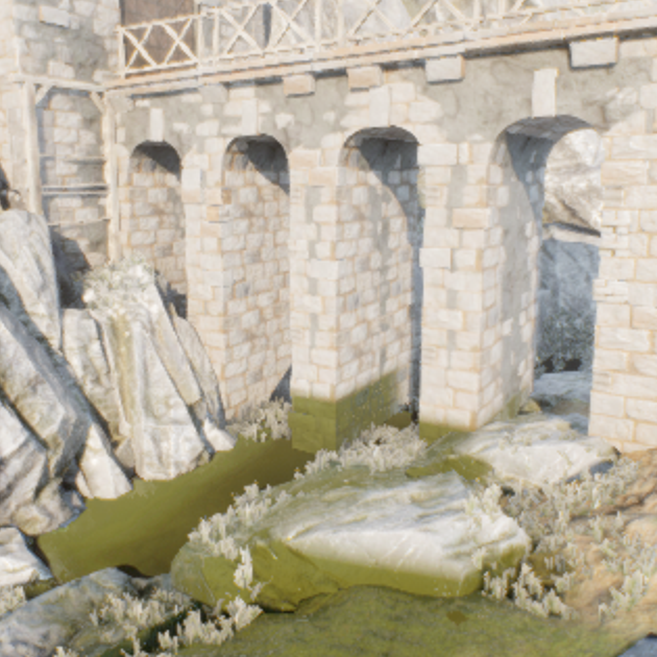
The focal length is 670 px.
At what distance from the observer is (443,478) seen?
1083 centimetres

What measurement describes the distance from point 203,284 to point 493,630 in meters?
10.2

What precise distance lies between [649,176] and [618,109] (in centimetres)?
113

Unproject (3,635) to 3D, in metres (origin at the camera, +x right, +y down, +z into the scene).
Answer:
(-3.92, 3.66, 7.94)

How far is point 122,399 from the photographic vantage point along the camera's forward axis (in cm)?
1406

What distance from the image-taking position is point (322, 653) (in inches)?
286

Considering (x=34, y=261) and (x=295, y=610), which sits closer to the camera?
(x=295, y=610)

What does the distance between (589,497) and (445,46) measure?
7.54 m

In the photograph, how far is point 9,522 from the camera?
36.5 ft

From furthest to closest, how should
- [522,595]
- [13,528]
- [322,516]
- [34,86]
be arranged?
[34,86]
[13,528]
[322,516]
[522,595]

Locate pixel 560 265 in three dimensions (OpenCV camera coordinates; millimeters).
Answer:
(7875, -2219, 23595)

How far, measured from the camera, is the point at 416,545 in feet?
27.7

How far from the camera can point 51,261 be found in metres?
13.7

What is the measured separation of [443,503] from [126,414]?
7473 millimetres

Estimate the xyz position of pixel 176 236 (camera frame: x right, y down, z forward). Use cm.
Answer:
(-421, -254, 1788)

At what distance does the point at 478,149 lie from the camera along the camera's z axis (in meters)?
11.7

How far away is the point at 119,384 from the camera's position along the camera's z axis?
14171mm

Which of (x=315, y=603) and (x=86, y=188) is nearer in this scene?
(x=315, y=603)

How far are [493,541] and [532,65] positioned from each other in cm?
742

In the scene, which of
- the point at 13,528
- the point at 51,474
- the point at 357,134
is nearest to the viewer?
the point at 13,528

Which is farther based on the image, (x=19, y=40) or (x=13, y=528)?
(x=19, y=40)

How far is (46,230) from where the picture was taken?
13983 millimetres

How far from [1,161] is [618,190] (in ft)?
42.2
